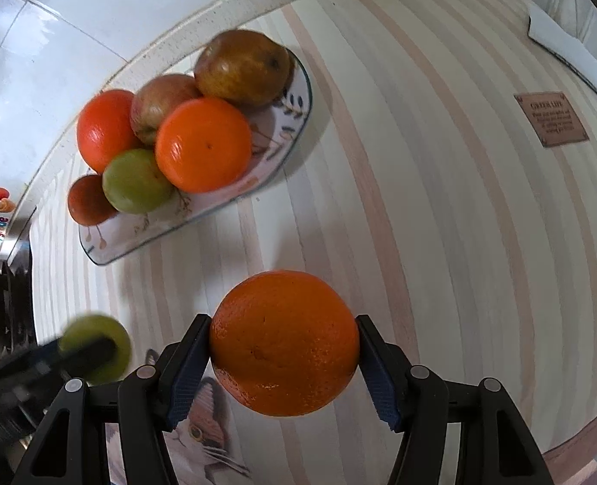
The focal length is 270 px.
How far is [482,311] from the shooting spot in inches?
5.03

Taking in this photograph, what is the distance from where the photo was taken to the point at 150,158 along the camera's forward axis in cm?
16.8

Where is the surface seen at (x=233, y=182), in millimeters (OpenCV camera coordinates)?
(-43, -41, 174)

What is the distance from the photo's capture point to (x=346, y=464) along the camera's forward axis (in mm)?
134

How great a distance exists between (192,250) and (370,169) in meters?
0.144

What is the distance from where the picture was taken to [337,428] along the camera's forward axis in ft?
0.466

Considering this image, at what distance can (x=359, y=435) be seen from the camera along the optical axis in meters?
0.137

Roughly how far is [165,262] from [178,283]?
24 mm

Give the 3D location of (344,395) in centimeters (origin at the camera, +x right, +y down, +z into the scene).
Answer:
(3.0, 9.5, 14.5)

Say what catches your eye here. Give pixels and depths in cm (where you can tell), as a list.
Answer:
- orange (284,344): 8.4 cm
- plate (120,242): 21.1 cm
- striped tablecloth (434,217): 14.6 cm
- brown label (551,120)

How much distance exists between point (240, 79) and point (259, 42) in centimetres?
3.1

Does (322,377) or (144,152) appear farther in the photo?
(144,152)

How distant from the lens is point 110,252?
0.206 m

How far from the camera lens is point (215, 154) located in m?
0.145

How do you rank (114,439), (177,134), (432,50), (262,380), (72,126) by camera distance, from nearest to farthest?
(262,380) → (177,134) → (432,50) → (114,439) → (72,126)

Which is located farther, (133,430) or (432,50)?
(432,50)

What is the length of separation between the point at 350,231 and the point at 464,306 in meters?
0.085

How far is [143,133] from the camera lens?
166mm
